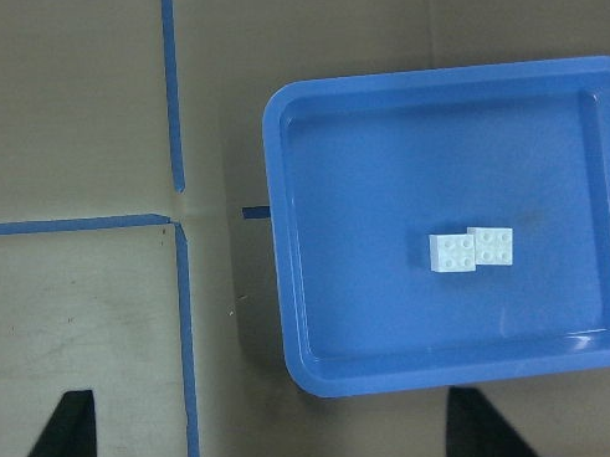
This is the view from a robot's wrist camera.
Question: What width must the gripper clear to close on the block at <451, 251>?
Answer: 3.7 centimeters

Question: Estimate how far from the lens the block at <451, 251> is.
Answer: 49.3 centimeters

